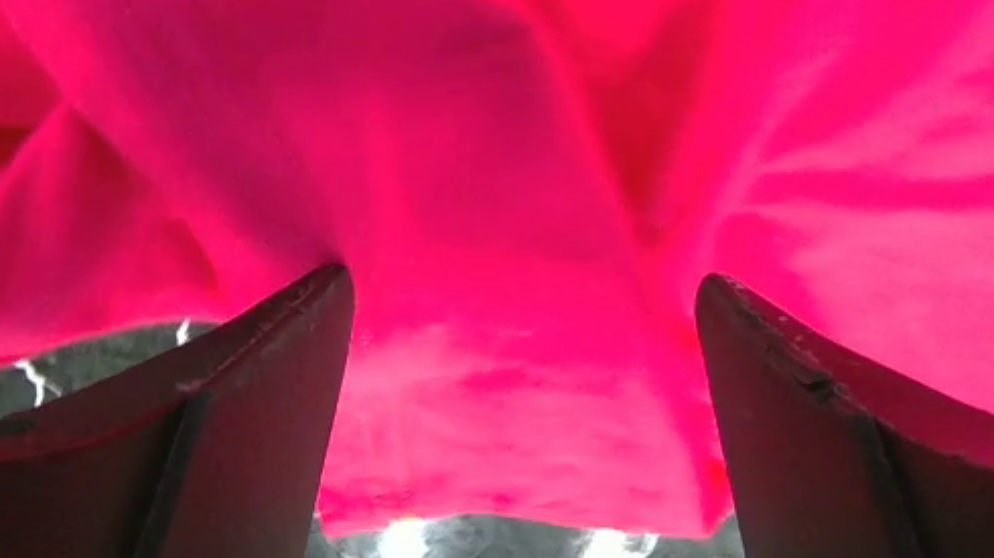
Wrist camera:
The approach depth from the fingertips to the red cloth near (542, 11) is about 1.1 in.
